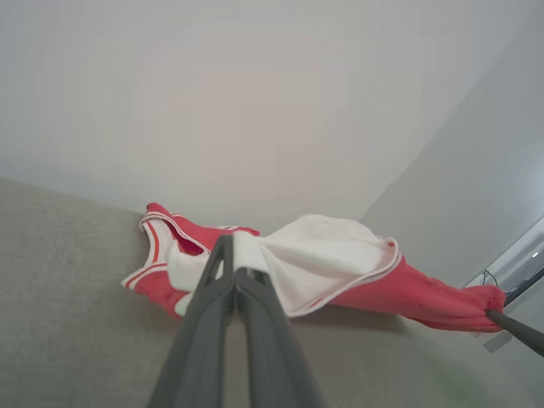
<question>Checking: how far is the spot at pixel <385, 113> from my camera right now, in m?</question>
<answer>About 0.568 m from the camera.</answer>
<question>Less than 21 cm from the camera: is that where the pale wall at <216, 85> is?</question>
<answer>no</answer>
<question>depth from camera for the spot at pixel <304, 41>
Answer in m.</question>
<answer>Looks like 0.432 m.</answer>
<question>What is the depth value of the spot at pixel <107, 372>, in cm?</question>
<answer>Roughly 17.1 cm.</answer>
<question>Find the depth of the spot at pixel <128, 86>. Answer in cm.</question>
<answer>Maybe 37.8 cm.</answer>
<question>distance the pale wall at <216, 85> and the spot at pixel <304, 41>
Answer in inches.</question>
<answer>It comes to 6.0 in.</answer>
